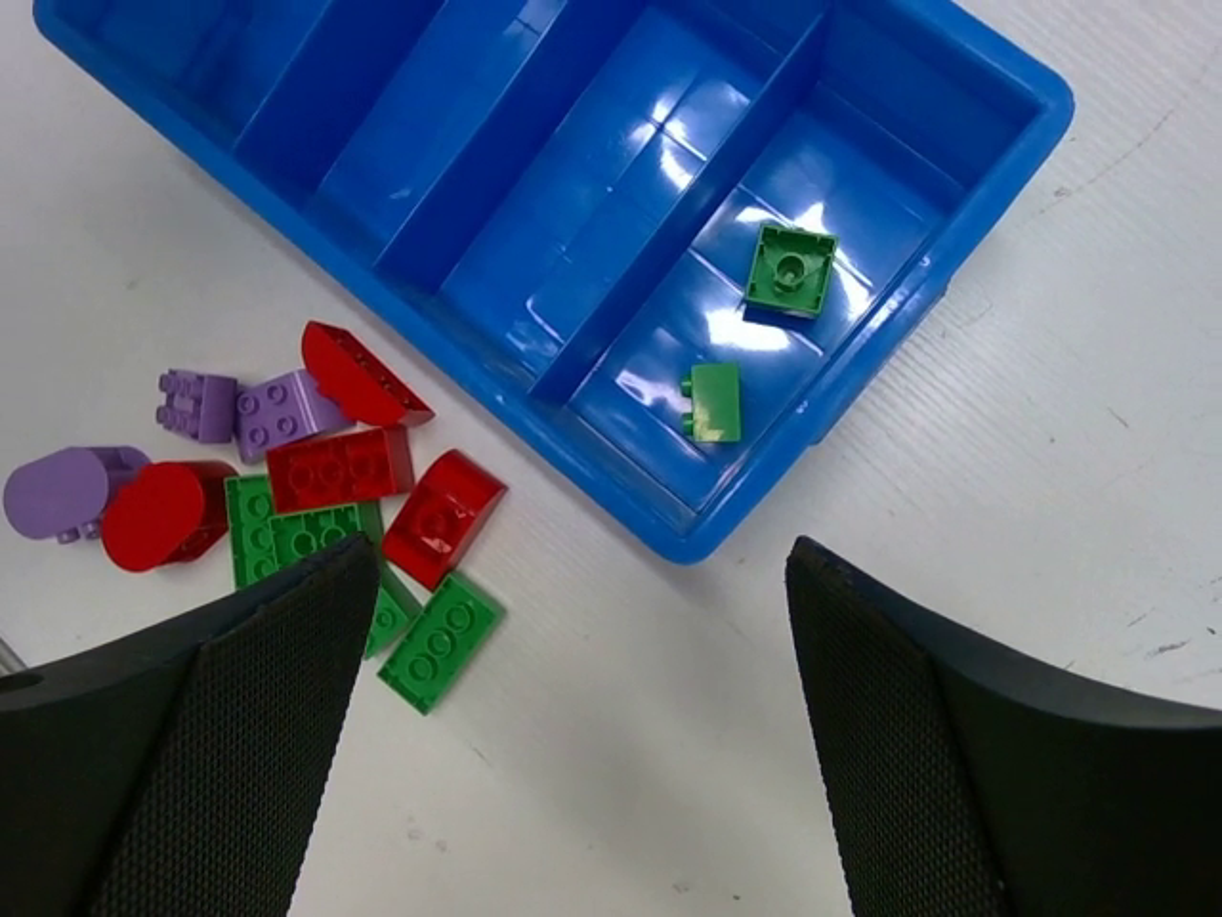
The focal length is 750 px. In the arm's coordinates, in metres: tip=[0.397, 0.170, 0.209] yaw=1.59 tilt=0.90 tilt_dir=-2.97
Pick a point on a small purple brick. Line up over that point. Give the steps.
Small purple brick: at (281, 411)
Spot straight below the gripper: (652, 517)
Error right in the picture ≈ -0.187 m
Error up in the picture ≈ 0.042 m
Picture right, in the arm's axes = (cos(yaw), sin(yaw)) = (cos(1.59), sin(1.59)) = (-0.019, 1.000)
Picture up, in the arm's axes = (-sin(yaw), cos(yaw)) = (-1.000, -0.019)
Move = error right × picture right + error up × picture up = -0.187 × (-0.019, 1.000) + 0.042 × (-1.000, -0.019) = (-0.038, -0.188) m
Goal = tip + move = (0.397, 0.170) + (-0.038, -0.188) = (0.359, -0.018) m
Distance to move = √((-0.038)² + (-0.188)²) = 0.192 m
Lined up already (within 0.02 m)? 0.192 ≥ 0.02, so no
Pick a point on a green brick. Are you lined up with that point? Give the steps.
Green brick: at (422, 669)
Spot straight below the gripper: (652, 517)
Error right in the picture ≈ -0.121 m
Error up in the picture ≈ -0.081 m
Picture right, in the arm's axes = (cos(yaw), sin(yaw)) = (cos(1.59), sin(1.59)) = (-0.019, 1.000)
Picture up, in the arm's axes = (-sin(yaw), cos(yaw)) = (-1.000, -0.019)
Move = error right × picture right + error up × picture up = -0.121 × (-0.019, 1.000) + (-0.081) × (-1.000, -0.019) = (0.083, -0.119) m
Goal = tip + move = (0.397, 0.170) + (0.083, -0.119) = (0.480, 0.051) m
Distance to move = √(0.083² + (-0.119)²) = 0.145 m
Lined up (within 0.02 m)? 0.145 ≥ 0.02, so no
